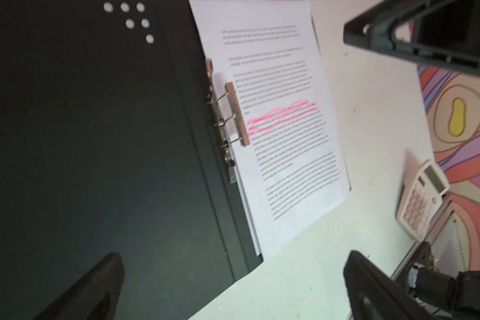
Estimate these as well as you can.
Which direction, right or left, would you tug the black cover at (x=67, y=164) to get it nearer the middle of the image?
Right.

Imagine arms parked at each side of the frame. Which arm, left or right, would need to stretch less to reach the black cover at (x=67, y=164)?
Left.

